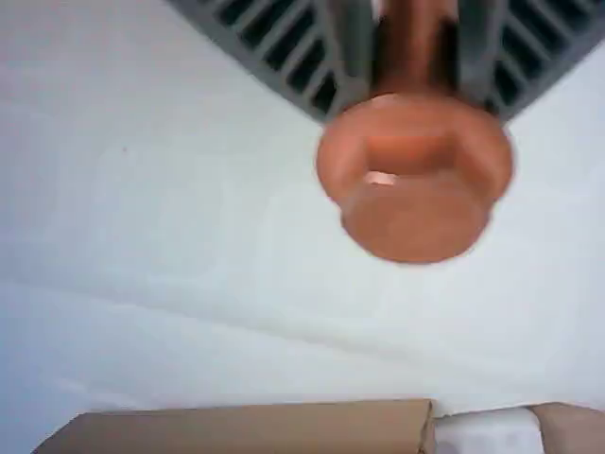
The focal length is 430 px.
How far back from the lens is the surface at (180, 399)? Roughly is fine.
~31 centimetres

